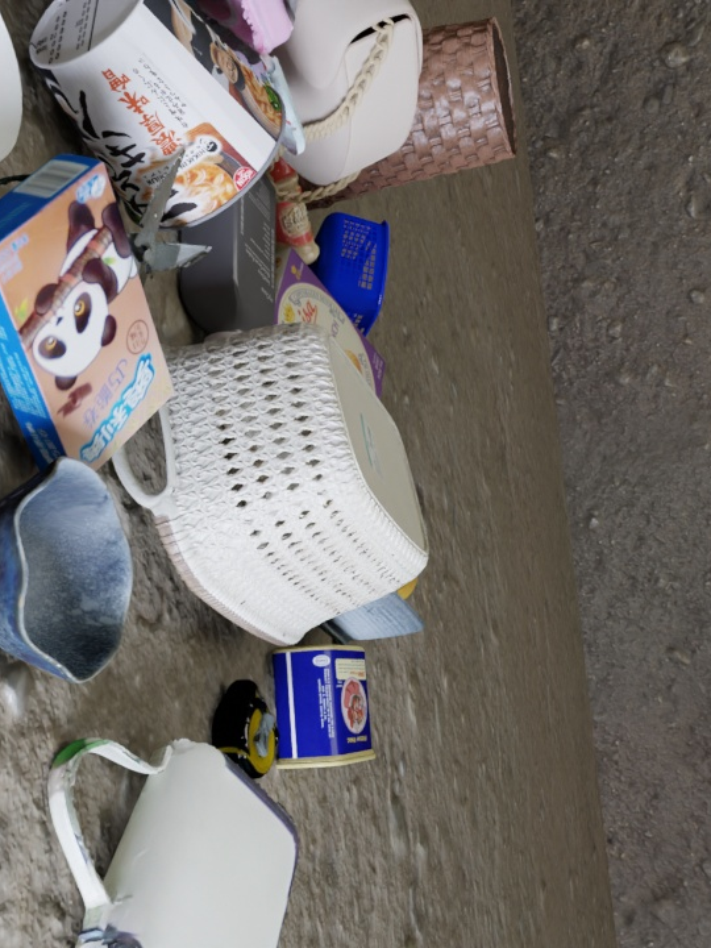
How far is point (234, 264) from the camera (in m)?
0.878
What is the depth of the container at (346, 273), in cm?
109.6
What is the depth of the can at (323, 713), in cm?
98.2
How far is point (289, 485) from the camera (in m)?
0.757
